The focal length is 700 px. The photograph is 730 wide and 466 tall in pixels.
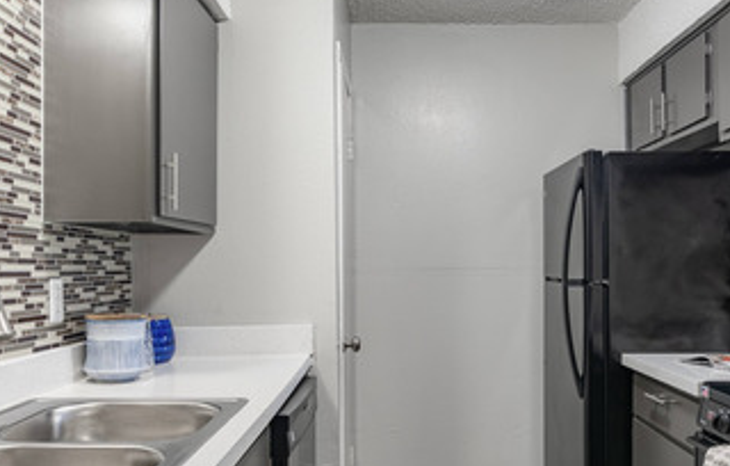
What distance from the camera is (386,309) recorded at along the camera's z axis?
3448mm

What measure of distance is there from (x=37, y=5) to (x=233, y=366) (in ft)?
3.87

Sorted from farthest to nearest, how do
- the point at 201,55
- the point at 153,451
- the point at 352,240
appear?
the point at 352,240, the point at 201,55, the point at 153,451

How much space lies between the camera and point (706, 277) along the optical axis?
251cm

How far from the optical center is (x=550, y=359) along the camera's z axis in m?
3.08

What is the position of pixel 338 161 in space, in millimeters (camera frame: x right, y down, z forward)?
(-86, -255, 2586)

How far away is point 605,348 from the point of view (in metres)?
2.52

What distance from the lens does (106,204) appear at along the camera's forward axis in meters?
2.02

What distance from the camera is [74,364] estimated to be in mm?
2124

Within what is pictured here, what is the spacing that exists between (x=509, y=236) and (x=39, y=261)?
2.13 metres

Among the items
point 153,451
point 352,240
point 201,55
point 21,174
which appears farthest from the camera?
point 352,240

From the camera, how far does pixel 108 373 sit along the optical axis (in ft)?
6.70

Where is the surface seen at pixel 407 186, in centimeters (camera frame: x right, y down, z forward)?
(22, -22, 346)

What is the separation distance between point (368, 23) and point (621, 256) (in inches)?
69.8

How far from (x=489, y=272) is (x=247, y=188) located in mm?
1371

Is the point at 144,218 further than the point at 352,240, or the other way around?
the point at 352,240

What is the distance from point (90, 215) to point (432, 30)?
208 centimetres

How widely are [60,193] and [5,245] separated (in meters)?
0.23

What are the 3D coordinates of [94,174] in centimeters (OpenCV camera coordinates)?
(-74, -16, 203)

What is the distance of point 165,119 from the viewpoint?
2.11m

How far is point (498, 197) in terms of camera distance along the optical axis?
344 cm

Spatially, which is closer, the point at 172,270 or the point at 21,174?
the point at 21,174
